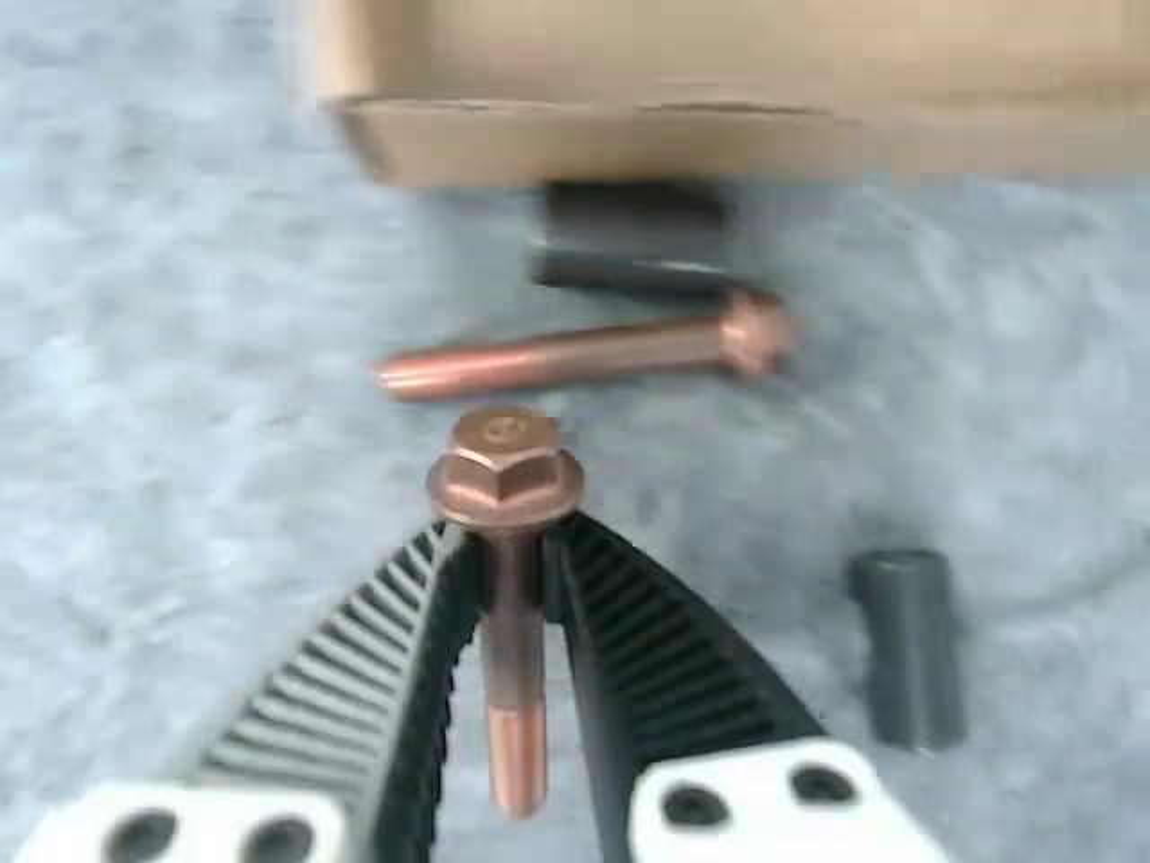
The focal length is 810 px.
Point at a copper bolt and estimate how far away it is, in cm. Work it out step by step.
Position in the image: (748, 337)
Endpoints: (391, 358), (791, 332)
Size in the image = sqrt((791 - 391)^2 + (358 - 332)^2) = 401 px
Real size ≈ 7.9 cm
Depth = focal length * real size / size in the image = 810 * 7.9 / 401 = 16.0 cm
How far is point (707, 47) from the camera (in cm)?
17.0
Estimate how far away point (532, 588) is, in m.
0.124
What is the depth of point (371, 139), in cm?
14.0
